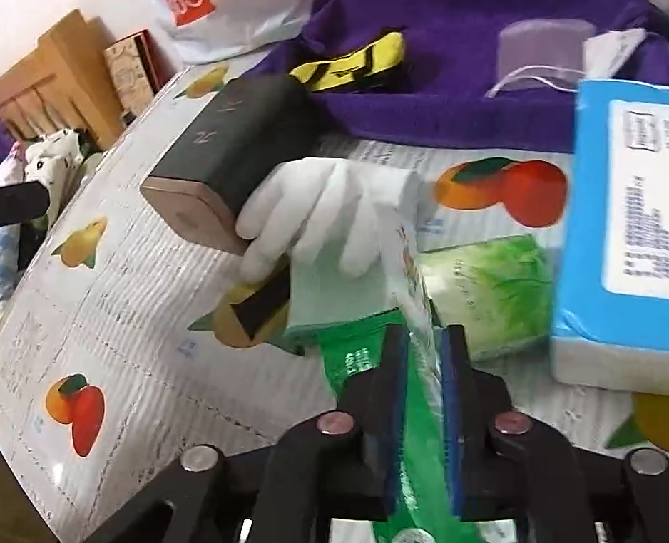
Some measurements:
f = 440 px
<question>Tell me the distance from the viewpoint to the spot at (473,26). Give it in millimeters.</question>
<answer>361 mm</answer>
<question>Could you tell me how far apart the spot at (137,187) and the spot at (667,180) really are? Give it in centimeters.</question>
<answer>44.1 cm</answer>
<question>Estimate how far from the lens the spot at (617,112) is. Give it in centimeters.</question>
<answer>17.4 cm</answer>
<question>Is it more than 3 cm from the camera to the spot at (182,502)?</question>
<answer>yep</answer>
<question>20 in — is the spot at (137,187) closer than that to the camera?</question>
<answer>yep</answer>
